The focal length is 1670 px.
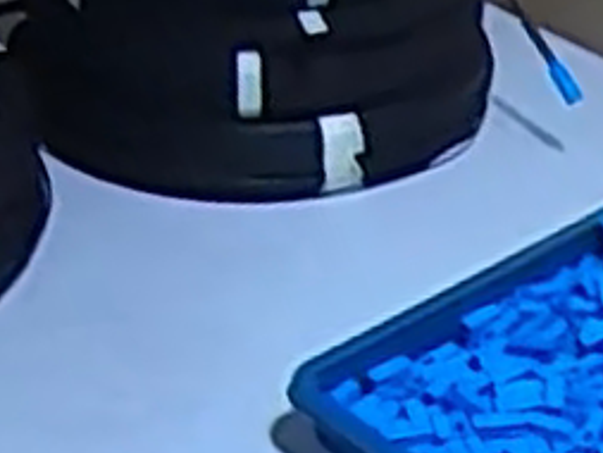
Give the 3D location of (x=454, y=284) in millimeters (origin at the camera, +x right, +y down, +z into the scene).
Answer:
(77, 30, 851)

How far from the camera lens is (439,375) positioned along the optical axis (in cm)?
82.4

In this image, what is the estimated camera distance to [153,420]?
80.3cm

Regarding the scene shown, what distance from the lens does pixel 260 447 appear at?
803 mm

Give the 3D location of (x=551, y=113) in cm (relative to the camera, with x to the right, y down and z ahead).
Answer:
(15.7, -7.1, 105.6)

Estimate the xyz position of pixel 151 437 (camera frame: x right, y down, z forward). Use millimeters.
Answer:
(-72, 100, 794)

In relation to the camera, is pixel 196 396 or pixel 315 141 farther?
pixel 315 141

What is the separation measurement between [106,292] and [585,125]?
357 millimetres

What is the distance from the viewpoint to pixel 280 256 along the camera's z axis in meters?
0.967

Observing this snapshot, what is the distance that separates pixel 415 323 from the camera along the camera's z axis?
0.839 m

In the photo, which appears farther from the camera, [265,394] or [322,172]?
[322,172]

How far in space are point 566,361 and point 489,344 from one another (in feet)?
0.126

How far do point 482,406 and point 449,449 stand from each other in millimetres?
41

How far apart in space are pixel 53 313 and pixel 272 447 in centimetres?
13.9

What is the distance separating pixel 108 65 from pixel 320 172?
0.139 metres

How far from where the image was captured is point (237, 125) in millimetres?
962

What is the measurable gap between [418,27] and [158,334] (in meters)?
0.244

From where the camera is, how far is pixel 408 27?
957 millimetres

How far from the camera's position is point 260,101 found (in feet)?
3.149

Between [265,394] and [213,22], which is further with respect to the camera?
[213,22]

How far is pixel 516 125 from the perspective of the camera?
3.429 feet
